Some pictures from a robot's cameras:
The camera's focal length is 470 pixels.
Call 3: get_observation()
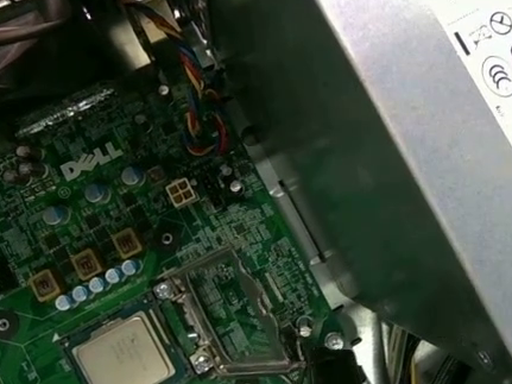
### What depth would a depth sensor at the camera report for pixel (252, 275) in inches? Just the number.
8.5

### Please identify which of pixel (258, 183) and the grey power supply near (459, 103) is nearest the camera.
grey power supply near (459, 103)

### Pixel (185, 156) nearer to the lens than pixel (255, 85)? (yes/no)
no

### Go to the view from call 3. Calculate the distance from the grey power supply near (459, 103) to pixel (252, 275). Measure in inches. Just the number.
6.0

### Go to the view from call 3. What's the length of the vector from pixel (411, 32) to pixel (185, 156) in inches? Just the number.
6.0

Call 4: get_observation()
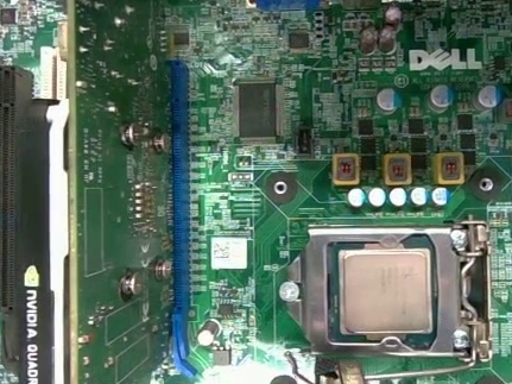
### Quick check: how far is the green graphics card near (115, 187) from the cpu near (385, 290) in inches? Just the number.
3.8

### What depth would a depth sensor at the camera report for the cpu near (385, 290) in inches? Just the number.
6.4

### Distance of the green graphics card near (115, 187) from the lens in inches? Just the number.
5.0

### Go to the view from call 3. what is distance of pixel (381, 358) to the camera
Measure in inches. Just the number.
8.7

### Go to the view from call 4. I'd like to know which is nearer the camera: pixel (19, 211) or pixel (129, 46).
pixel (19, 211)

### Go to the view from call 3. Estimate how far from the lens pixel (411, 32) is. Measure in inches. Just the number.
3.1

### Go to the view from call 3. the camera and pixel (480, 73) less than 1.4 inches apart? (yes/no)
no

